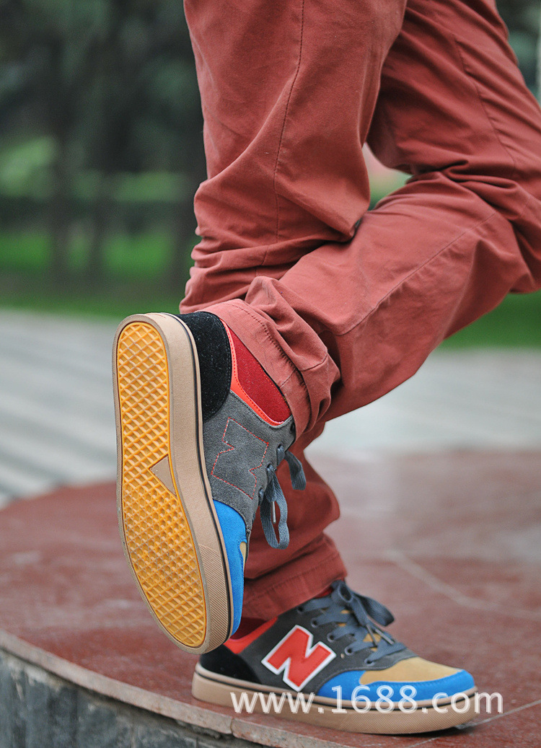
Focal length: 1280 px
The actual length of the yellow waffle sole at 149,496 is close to 25.9 cm.
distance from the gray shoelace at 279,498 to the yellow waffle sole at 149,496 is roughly 12.4 cm
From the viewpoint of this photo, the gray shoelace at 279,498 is 108.0 cm away.
